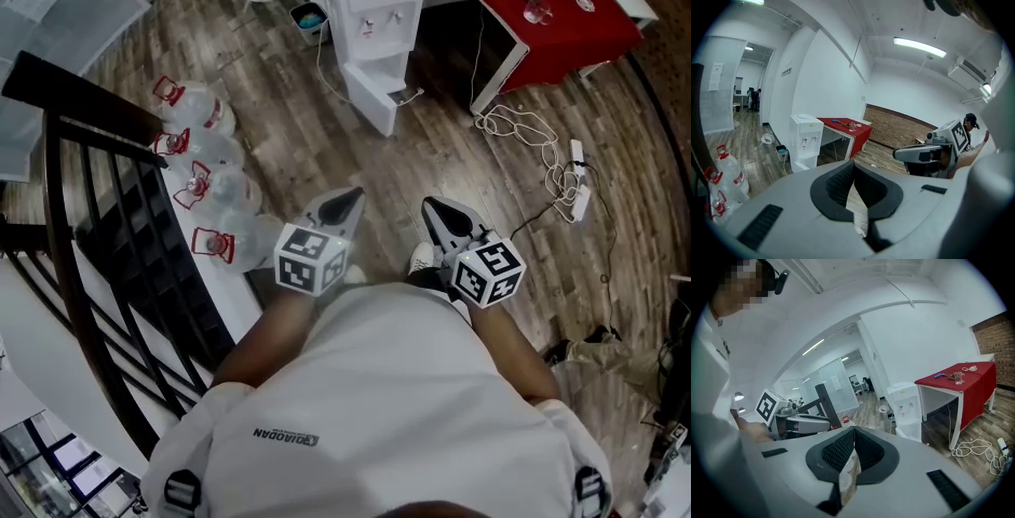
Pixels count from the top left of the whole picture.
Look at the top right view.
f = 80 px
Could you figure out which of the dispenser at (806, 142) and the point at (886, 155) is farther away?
Farther: the point at (886, 155)

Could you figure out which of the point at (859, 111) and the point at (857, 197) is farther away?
Farther: the point at (859, 111)

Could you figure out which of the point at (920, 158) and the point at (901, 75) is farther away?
Farther: the point at (901, 75)

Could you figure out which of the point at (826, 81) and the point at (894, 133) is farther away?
Farther: the point at (894, 133)

